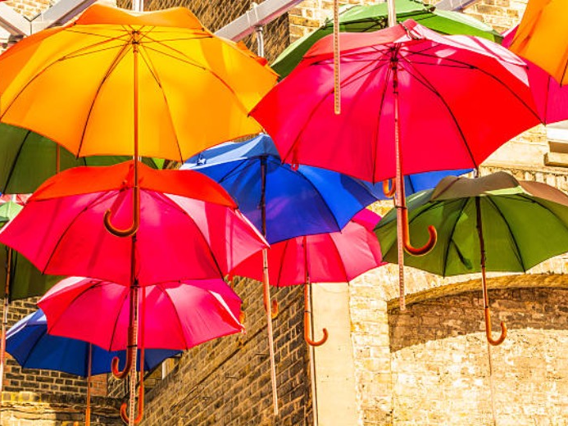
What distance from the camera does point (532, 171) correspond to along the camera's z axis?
11571mm

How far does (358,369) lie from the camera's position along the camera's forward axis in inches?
413

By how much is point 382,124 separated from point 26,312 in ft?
35.6

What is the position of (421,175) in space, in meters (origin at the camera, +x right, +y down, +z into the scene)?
(0.93, -0.25, 8.81)

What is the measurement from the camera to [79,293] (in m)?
9.19

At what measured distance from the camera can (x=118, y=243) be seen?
817 cm

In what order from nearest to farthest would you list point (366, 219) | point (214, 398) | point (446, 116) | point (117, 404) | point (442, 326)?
point (446, 116), point (366, 219), point (442, 326), point (214, 398), point (117, 404)

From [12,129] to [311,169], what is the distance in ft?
6.57

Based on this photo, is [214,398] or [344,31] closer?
[344,31]

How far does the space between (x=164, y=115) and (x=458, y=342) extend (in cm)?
401

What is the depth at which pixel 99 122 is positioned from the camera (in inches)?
310

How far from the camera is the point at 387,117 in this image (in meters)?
7.65

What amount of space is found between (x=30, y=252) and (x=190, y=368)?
577 cm

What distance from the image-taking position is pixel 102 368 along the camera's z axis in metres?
10.3

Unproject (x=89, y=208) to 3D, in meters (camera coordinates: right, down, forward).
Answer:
(-1.23, -0.03, 8.29)

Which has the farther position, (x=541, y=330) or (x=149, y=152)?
(x=541, y=330)

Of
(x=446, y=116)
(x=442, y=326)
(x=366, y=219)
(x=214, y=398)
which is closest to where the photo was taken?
(x=446, y=116)

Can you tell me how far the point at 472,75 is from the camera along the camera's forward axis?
7.52 m

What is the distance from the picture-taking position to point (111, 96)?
786 cm

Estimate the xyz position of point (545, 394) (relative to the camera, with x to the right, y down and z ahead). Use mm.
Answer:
(2144, 1489, 10743)

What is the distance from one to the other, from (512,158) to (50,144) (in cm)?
457

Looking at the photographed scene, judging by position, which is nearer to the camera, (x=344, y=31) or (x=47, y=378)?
(x=344, y=31)

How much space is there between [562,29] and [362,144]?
4.61 ft
